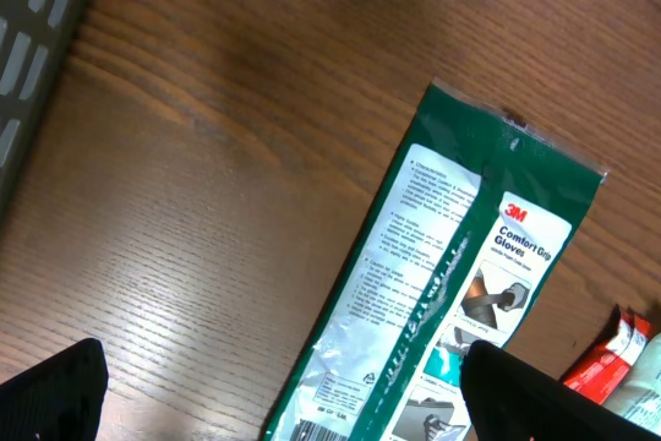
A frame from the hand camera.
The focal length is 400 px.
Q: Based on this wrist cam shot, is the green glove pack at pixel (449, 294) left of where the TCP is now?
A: Nope.
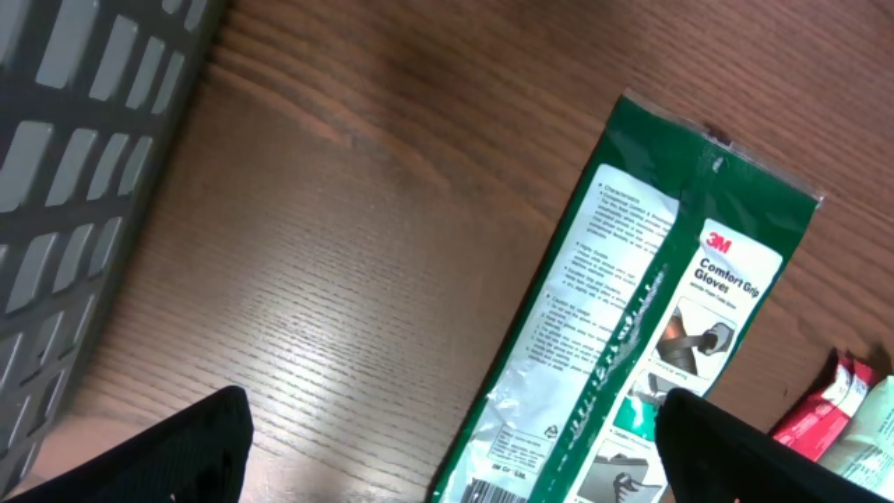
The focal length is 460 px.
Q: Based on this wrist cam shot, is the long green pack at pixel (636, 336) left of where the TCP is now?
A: Nope.
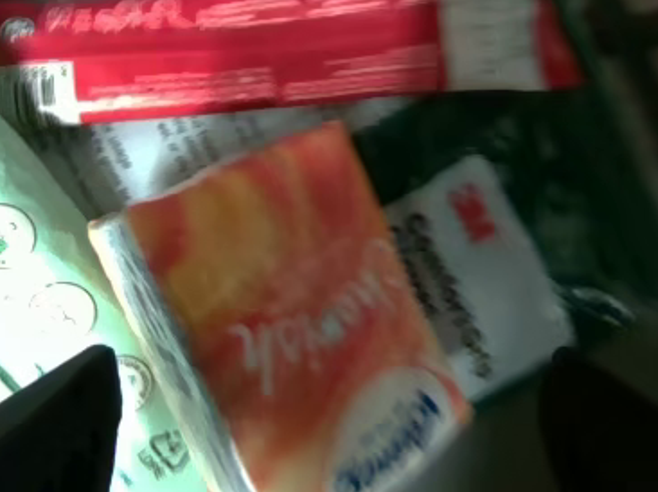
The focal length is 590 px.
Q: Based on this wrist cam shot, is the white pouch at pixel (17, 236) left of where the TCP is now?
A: Yep.
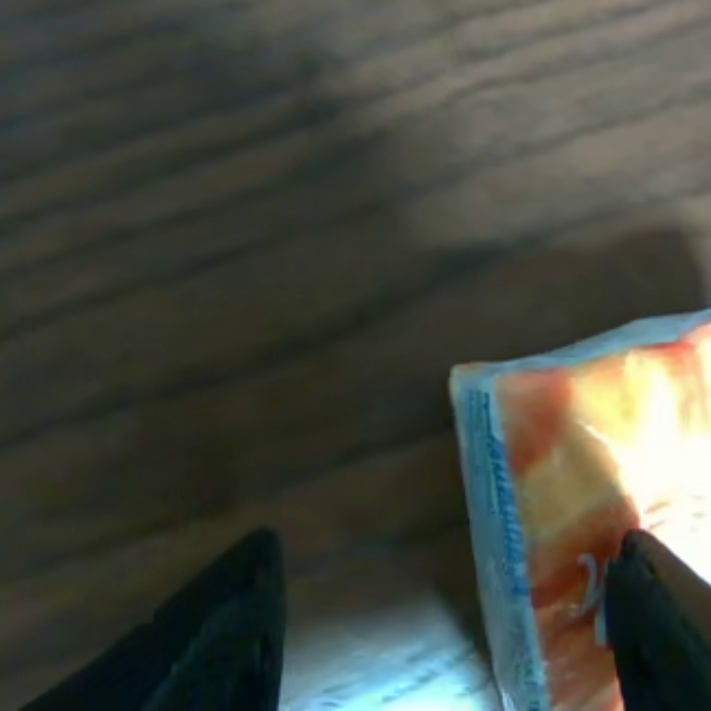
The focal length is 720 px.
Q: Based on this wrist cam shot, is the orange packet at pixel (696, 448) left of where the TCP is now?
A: Nope.
